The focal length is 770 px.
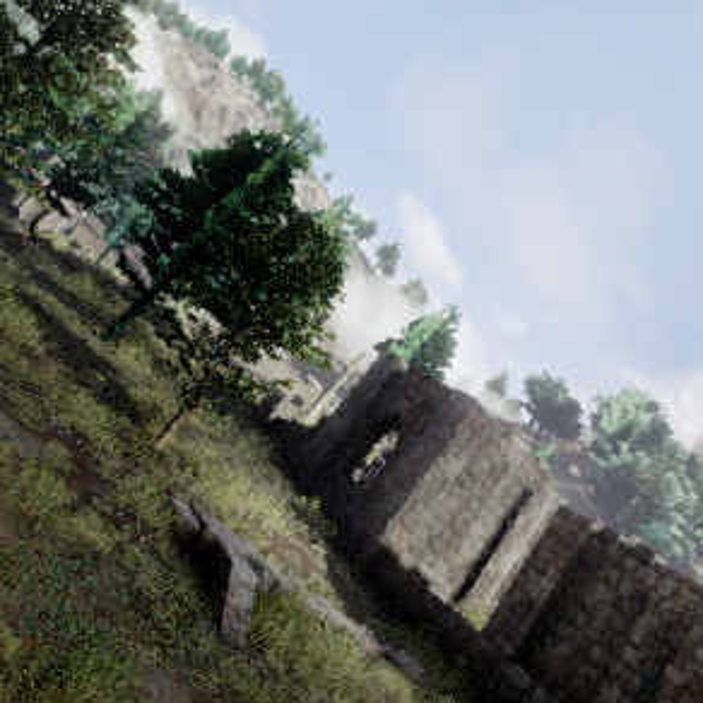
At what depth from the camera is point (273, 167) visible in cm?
2916

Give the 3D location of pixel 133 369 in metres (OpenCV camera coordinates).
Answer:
(-7.74, 0.47, 27.38)

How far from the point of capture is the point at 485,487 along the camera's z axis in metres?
29.6

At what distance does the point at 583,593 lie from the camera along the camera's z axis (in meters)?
22.3

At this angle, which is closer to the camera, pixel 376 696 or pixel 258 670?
pixel 258 670

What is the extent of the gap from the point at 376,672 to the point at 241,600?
4337 mm

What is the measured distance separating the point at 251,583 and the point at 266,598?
1666mm

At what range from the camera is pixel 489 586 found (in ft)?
100

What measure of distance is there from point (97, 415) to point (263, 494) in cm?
753

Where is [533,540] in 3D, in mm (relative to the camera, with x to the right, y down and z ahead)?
(6984, 7040, 31887)

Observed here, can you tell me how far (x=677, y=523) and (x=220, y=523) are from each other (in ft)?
248

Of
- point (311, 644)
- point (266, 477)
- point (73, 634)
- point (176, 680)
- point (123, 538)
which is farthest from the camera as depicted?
point (266, 477)

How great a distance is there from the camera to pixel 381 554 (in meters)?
27.0

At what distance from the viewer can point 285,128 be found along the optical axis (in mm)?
30018

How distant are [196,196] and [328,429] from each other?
10.6 meters

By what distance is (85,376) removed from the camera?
22.4 m

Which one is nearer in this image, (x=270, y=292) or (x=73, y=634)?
(x=73, y=634)

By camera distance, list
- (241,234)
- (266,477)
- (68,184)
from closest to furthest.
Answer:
(266,477)
(241,234)
(68,184)

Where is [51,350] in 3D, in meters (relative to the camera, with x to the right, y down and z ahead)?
(-8.63, -0.16, 22.06)

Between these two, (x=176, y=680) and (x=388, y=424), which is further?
(x=388, y=424)

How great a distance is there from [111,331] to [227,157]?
8022 millimetres

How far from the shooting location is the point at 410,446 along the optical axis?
28882mm

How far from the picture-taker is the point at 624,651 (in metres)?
20.8
